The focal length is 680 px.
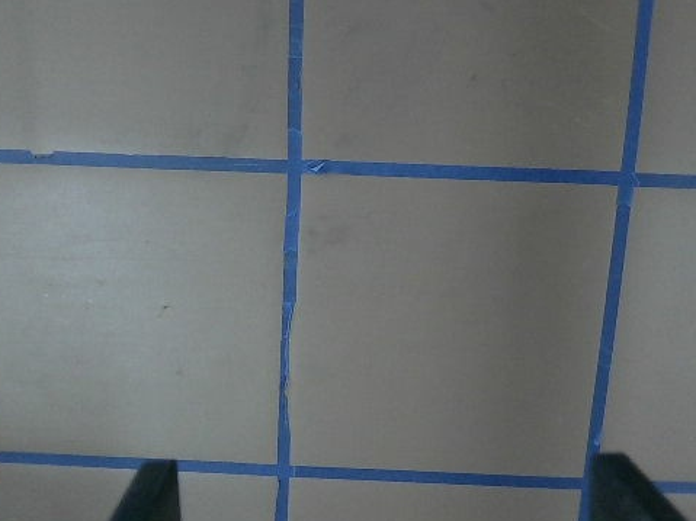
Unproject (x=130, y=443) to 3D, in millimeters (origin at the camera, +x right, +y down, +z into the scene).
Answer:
(-170, 143, 529)

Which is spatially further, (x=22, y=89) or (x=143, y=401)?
(x=143, y=401)

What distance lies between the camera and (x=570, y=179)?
1.588ft

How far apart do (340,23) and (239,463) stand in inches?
13.42

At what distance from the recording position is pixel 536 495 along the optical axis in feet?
1.772

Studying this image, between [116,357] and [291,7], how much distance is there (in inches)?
11.39

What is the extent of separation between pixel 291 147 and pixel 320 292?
109 mm

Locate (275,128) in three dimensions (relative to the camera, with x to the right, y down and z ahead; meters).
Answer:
(-0.052, -0.094, 0.475)

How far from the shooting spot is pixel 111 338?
0.510 m

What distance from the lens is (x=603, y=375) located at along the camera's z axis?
20.38 inches

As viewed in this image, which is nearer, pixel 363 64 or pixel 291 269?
pixel 363 64

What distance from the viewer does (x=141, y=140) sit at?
0.476 meters

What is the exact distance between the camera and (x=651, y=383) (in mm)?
520

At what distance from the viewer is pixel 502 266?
0.499 meters

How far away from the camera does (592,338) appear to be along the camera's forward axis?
512mm

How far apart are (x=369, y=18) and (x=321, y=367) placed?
258 mm

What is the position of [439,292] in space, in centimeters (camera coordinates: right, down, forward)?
(6.8, 2.3, 50.3)

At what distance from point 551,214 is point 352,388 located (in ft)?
0.645

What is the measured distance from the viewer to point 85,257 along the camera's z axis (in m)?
0.495

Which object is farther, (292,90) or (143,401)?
(143,401)

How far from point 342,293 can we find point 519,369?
0.479 ft
